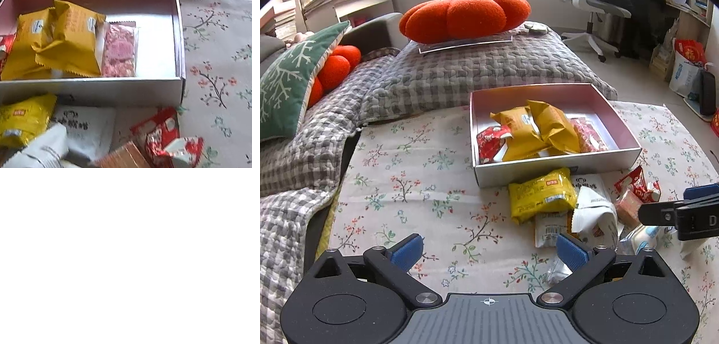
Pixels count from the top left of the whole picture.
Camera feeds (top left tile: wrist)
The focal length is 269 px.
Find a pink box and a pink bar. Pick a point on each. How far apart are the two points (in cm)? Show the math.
Pink box: at (70, 91), depth ≈ 26.6 cm
Pink bar: at (120, 50), depth ≈ 28.1 cm
Difference across the image ≈ 6.9 cm
Depth difference = 28.1 − 26.6 = 1.5 cm
Total distance = √(difference across the image² + depth difference²) = √(6.9² + 1.5²) = 7.1 cm
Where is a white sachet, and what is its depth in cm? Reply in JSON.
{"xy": [88, 131], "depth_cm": 25.6}
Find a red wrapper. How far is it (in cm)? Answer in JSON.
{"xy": [162, 143], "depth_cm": 22.2}
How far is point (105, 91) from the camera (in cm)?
25.9
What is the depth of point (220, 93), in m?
0.27
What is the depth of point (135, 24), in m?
0.31
